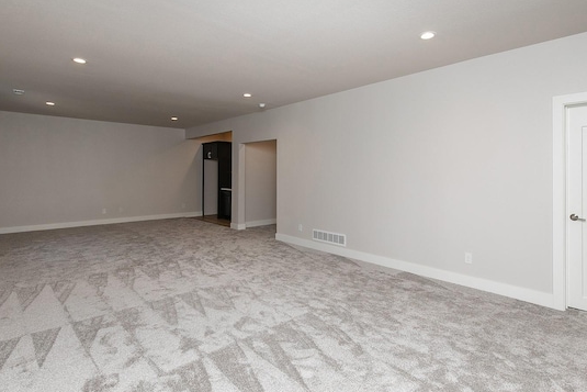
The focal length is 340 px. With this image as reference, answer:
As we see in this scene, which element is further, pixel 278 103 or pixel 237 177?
pixel 237 177

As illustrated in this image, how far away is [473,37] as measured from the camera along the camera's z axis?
10.3 ft

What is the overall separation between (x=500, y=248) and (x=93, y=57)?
5007 millimetres

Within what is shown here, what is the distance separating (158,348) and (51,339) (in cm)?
90

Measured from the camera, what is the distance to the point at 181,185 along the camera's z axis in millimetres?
9981

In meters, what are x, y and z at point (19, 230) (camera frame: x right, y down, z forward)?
(-6.01, 0.74, 7.65)

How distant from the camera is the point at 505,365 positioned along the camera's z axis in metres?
2.26

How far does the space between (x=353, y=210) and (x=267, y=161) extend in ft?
12.5

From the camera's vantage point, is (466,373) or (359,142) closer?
(466,373)

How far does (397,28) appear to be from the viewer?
294 cm

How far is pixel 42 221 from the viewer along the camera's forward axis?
312 inches

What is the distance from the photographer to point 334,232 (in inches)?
220

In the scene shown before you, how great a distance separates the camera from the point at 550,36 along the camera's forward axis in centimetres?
308

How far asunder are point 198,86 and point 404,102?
9.85 feet

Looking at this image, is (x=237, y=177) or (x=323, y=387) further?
(x=237, y=177)

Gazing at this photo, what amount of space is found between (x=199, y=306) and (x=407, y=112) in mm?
3459

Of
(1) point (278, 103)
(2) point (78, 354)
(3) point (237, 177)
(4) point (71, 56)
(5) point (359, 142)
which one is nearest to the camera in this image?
(2) point (78, 354)

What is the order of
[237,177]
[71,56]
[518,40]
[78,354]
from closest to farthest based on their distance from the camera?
[78,354], [518,40], [71,56], [237,177]

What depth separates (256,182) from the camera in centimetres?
829

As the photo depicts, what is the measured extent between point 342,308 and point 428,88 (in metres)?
2.90

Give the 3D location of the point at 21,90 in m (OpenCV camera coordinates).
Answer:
(-4.30, -1.68, 5.45)

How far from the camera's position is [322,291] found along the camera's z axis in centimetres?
374

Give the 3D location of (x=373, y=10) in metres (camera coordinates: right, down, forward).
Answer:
(0.65, -1.49, 2.63)
